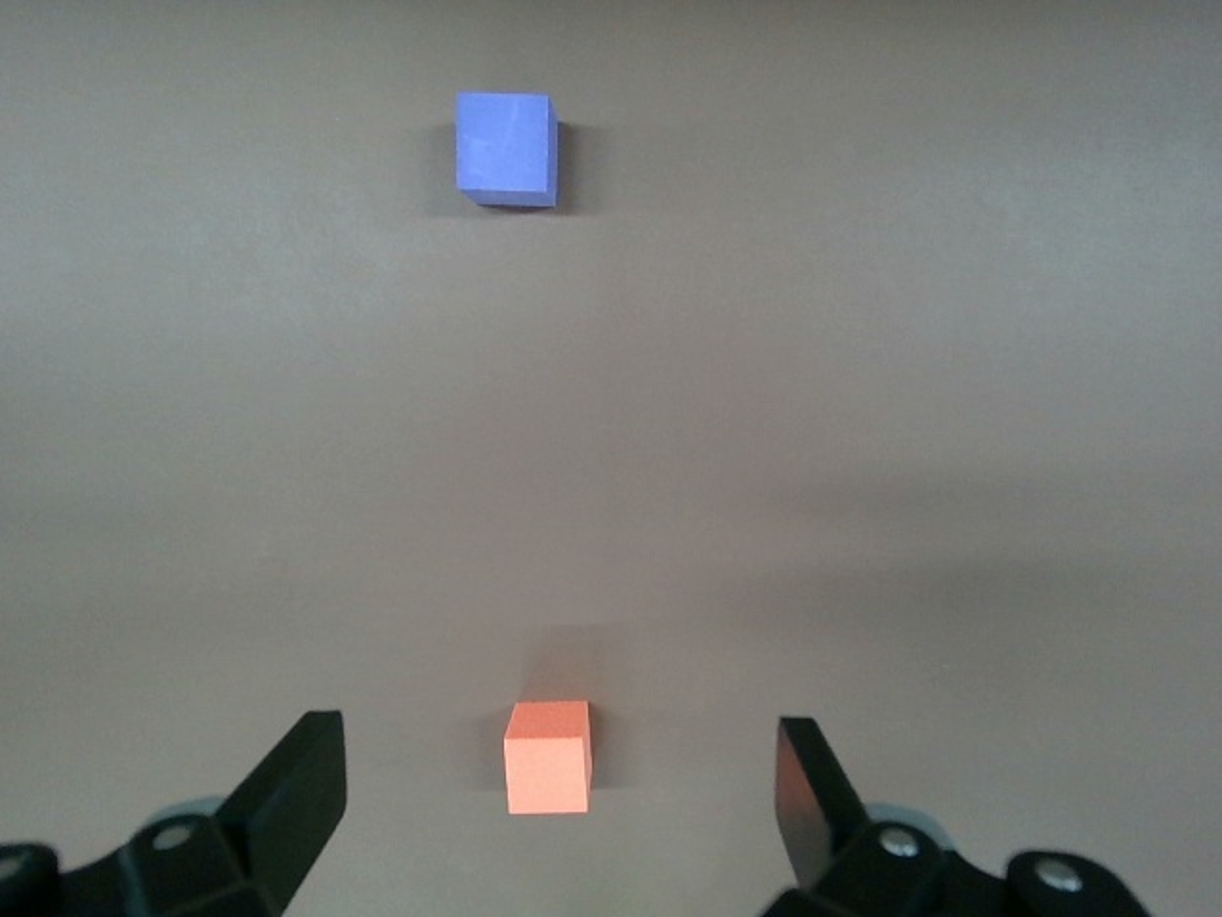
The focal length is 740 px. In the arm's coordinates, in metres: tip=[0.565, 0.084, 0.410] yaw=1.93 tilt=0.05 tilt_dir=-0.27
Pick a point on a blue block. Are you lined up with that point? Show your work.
Blue block: at (506, 132)
Going straight down, the gripper lands at: (611, 457)
Error right in the image ≈ -0.064 m
Error up in the image ≈ 0.223 m
Image right, in the arm's axes = (cos(yaw), sin(yaw)) = (cos(1.93), sin(1.93)) = (-0.352, 0.936)
Image up, in the arm's axes = (-sin(yaw), cos(yaw)) = (-0.936, -0.352)
Move = error right * image right + error up * image up = -0.064 * (-0.352, 0.936) + 0.223 * (-0.936, -0.352) = (-0.186, -0.138) m
Target = tip + move = (0.565, 0.084) + (-0.186, -0.138) = (0.379, -0.054) m
Distance to move = sqrt((-0.186)^2 + (-0.138)^2) = 0.232 m
Lined up (within 0.02 m)? 0.232 >= 0.02, so no
